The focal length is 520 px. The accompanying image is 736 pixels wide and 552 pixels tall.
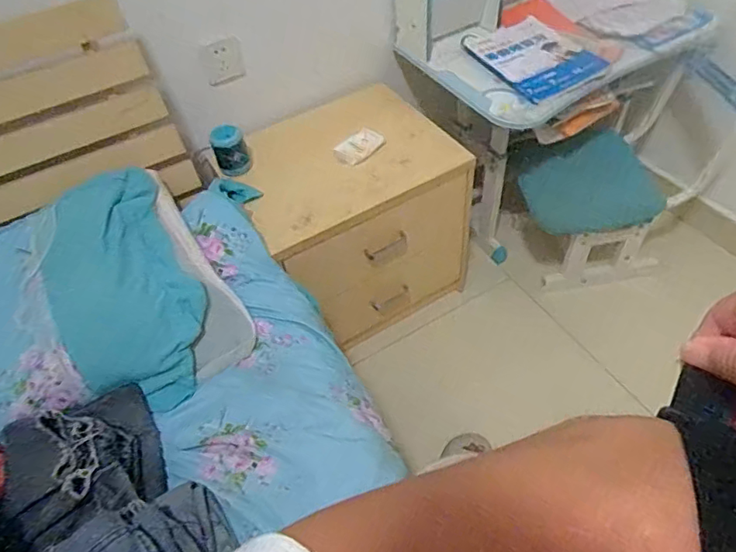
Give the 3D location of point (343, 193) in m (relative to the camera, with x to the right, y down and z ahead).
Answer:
(-0.049, -0.171, 1.066)

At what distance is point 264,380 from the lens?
0.818 meters

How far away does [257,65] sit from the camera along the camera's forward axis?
1.164m

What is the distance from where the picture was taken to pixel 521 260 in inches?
59.79

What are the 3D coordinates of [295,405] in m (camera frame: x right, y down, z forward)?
(-0.109, 0.197, 0.788)

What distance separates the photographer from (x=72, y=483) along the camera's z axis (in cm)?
64.2

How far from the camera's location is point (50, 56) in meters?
0.855

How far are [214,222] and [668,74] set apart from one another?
1.128 meters

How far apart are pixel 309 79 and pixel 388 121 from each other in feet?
0.791

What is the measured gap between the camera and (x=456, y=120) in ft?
4.443

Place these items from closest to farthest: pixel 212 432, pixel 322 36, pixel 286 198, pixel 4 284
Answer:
pixel 212 432
pixel 4 284
pixel 286 198
pixel 322 36

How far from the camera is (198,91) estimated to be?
1.093 metres

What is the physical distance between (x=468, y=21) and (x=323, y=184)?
1.797ft

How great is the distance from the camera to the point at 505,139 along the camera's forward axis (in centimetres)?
123.4

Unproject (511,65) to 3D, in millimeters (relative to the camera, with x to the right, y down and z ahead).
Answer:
(318, -467, 1135)

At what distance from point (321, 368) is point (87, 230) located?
1.441 ft

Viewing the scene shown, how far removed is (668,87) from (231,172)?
106.8 cm

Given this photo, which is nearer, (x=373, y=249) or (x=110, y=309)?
(x=110, y=309)

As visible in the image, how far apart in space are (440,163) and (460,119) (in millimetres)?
319

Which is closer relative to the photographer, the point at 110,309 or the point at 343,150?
the point at 110,309

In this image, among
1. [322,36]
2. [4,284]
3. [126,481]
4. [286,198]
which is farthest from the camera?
[322,36]

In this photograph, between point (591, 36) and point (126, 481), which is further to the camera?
point (591, 36)

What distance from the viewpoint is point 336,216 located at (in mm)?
1030
